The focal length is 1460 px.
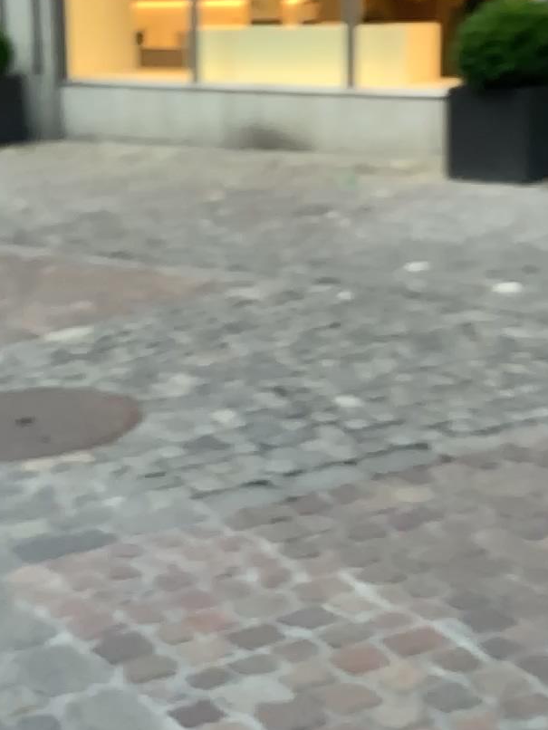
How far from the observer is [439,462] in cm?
395

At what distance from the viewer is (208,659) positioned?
287 cm

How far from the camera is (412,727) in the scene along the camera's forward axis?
259 centimetres

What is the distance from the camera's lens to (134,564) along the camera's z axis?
3339mm

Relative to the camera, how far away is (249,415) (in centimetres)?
444
